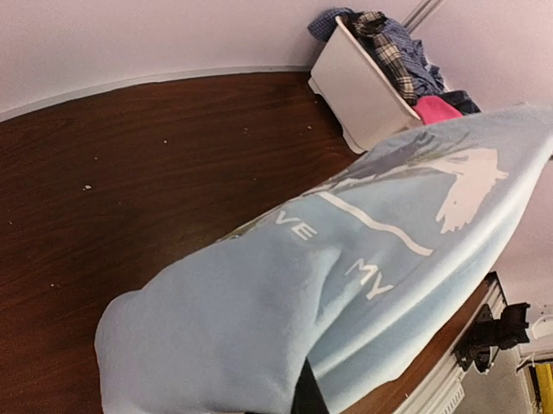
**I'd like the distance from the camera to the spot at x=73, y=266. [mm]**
Roughly 300 mm from the viewpoint.

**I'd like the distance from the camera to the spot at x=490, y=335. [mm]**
Roughly 485 mm from the viewpoint.

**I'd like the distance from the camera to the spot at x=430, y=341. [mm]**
Roughly 486 mm from the viewpoint.

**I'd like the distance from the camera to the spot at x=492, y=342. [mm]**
Roughly 473 mm from the viewpoint.

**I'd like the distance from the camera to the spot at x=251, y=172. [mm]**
Roughly 463 mm from the viewpoint.

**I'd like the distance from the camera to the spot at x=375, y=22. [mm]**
Roughly 483 mm from the viewpoint.

